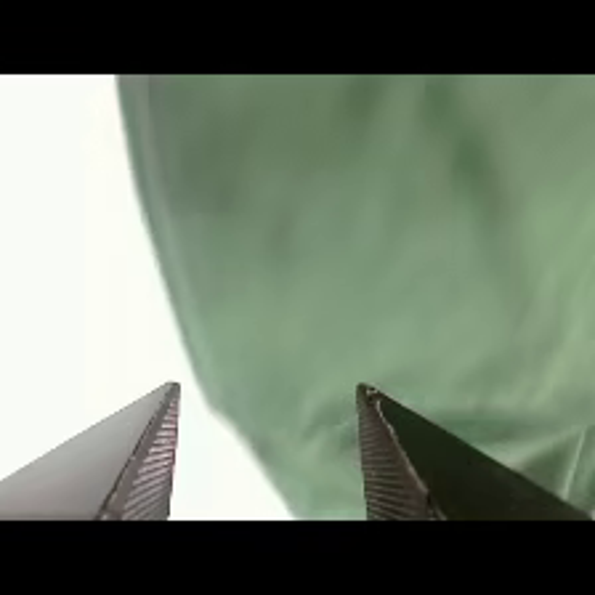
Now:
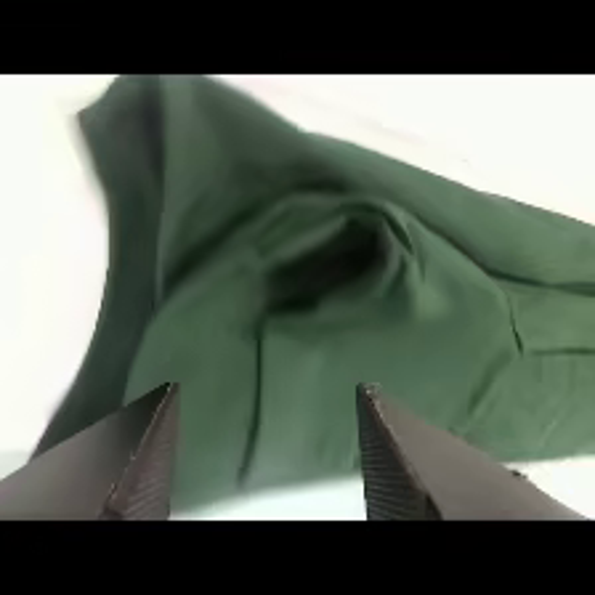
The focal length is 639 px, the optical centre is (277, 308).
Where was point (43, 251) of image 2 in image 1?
out of view
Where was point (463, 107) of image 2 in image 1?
out of view
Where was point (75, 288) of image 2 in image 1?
out of view
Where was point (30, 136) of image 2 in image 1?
out of view
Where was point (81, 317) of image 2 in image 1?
out of view
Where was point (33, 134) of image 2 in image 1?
out of view
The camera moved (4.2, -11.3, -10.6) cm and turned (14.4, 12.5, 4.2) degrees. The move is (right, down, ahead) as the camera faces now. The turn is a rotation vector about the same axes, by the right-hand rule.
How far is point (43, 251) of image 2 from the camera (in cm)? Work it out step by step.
In image 1: out of view, so can't triangulate
Depth ~ 24.4 cm
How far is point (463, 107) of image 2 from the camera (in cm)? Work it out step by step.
In image 1: out of view, so can't triangulate
Depth ~ 33.5 cm
